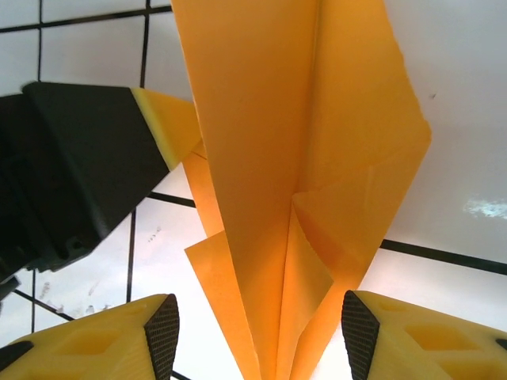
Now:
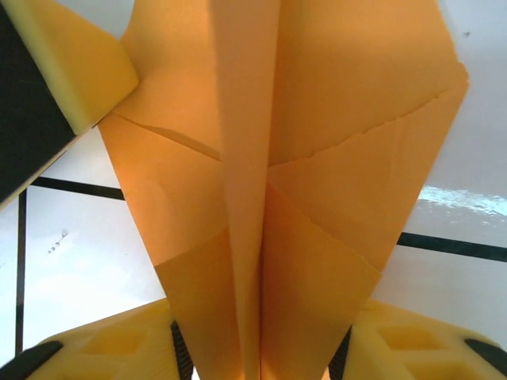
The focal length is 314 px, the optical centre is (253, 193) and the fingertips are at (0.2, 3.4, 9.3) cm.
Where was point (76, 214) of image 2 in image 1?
[167, 217]
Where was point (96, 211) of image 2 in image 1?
[179, 215]
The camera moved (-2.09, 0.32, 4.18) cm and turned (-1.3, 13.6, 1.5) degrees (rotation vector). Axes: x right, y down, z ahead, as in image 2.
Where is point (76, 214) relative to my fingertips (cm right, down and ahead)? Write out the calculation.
Same point in image 1: (167, 217)
Lens distortion: small
Corrected for the turn = (167, 217) rotated by (1.3, -13.6, -1.5) degrees = (80, 215)
Disparity in x = 80 − 76 = 4 px, too small to triangulate
Estimated depth ≈ 11.7 cm
Right of the camera = (x − centre x) × depth / focal length = (76 − 253) × 11.7 / 314 = -6.6 cm
Down from the camera = (y − centre y) × depth / focal length = (214 − 193) × 11.7 / 314 = 0.8 cm
Offset = (right, down, depth) − fingertips = (-6.6, 0.8, 11.7) − (0.2, 3.4, 9.3) = (-6.8, -2.6, 2.4) cm
If I closed now, would that point be between the fingertips? no
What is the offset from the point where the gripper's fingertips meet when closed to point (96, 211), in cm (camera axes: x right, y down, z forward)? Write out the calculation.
Same point in image 1: (179, 215)
Lens distortion: small
Corrected for the turn = (179, 215) rotated by (1.3, -13.6, -1.5) degrees = (95, 213)
Disparity in y = 213 − 211 = 2 px, too small to triangulate
Estimated depth ≈ 11.5 cm
Right of the camera = (x − centre x) × depth / focal length = (96 − 253) × 11.5 / 314 = -5.8 cm
Down from the camera = (y − centre y) × depth / focal length = (211 − 193) × 11.5 / 314 = 0.7 cm
Offset = (right, down, depth) − fingertips = (-5.8, 0.7, 11.5) − (0.2, 3.4, 9.3) = (-6.0, -2.7, 2.2) cm
If I closed now, would that point be between the fingertips? no
